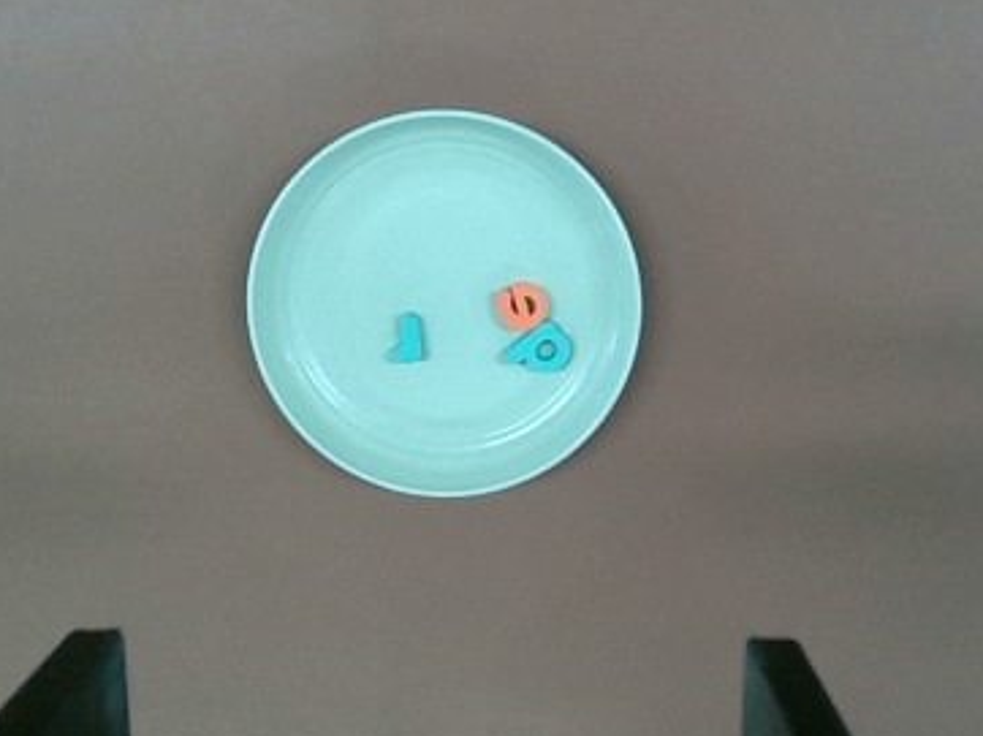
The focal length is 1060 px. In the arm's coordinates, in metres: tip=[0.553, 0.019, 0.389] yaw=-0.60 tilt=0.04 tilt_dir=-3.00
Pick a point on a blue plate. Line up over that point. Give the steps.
Blue plate: at (427, 213)
Where the gripper would land: (510, 285)
Offset right in the image ≈ -0.042 m
Offset up in the image ≈ 0.039 m
Image right, in the arm's axes = (cos(yaw), sin(yaw)) = (cos(-0.60), sin(-0.60)) = (0.825, -0.565)
Image up, in the arm's axes = (-sin(yaw), cos(yaw)) = (0.565, 0.825)
Move = offset right * image right + offset up * image up = -0.042 * (0.825, -0.565) + 0.039 * (0.565, 0.825) = (-0.013, 0.056) m
New position = tip + move = (0.553, 0.019) + (-0.013, 0.056) = (0.540, 0.075) m
Distance to move = sqrt((-0.013)^2 + 0.056^2) = 0.057 m
Lined up to begin with (within 0.02 m)? 0.057 >= 0.02, so no
